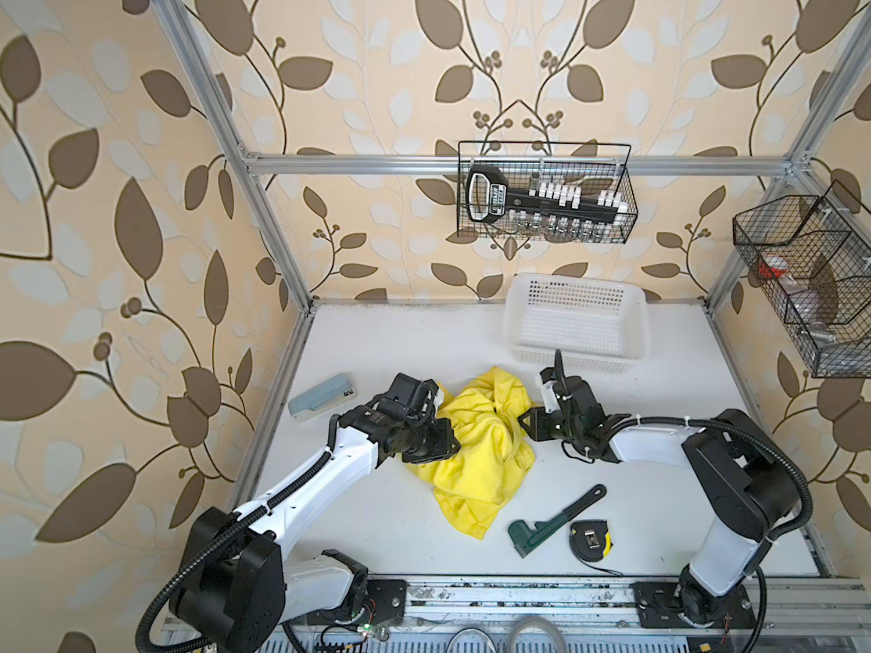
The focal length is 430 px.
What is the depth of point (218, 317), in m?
0.887
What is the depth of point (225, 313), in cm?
90.4
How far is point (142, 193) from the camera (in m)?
0.690
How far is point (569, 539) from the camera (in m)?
0.823
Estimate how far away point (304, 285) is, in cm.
122.2
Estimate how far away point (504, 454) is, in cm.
82.4
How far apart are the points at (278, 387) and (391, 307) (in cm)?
36.5
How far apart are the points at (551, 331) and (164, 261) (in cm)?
85.4
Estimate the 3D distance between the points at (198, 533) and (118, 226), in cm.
50.0
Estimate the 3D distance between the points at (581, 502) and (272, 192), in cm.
98.0
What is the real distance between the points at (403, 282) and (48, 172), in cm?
75.0
